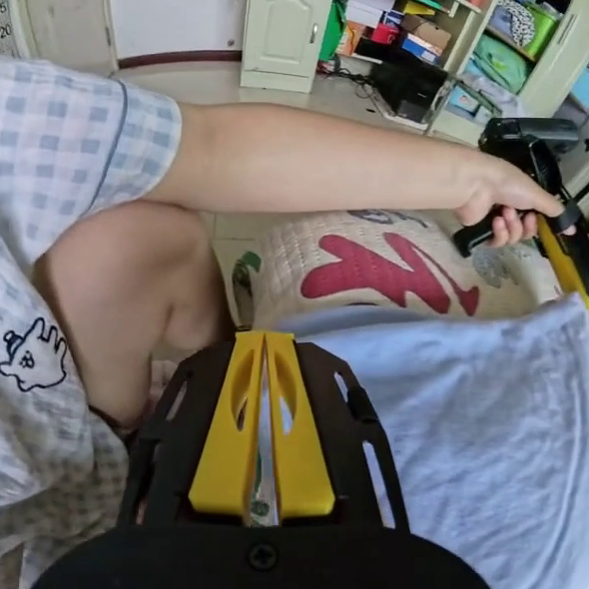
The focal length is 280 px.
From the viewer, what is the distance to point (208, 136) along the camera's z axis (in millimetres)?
164

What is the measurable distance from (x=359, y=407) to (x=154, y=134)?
18.0 cm

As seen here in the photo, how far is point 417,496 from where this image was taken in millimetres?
122

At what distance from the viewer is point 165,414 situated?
0.071 meters

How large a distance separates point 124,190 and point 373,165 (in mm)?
171

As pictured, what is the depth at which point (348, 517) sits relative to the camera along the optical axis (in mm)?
49

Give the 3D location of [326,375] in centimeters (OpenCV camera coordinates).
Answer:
(1.1, 2.7, 9.2)

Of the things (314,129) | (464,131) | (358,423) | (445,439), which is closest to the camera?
(358,423)

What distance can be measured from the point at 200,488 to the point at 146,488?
0.61 inches

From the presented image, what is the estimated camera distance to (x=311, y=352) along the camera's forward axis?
104mm

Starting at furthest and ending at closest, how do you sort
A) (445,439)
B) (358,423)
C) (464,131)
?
(464,131)
(445,439)
(358,423)

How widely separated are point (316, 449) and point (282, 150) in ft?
0.582

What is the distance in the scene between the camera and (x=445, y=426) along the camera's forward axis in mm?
133

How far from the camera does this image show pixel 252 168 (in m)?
0.178

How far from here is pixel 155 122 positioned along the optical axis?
14.1 cm

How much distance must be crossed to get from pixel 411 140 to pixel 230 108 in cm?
13.8

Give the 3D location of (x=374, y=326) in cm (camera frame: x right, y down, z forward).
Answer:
(4.6, 1.8, 15.6)

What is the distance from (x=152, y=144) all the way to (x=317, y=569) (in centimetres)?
20.1

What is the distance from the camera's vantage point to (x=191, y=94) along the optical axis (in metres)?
1.244

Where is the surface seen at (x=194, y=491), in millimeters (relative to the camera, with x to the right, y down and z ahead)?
(-23, 46, 52)

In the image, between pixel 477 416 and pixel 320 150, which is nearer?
pixel 477 416

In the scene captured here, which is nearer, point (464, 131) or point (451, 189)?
point (451, 189)

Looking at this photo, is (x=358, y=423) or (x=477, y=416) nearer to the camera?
(x=358, y=423)
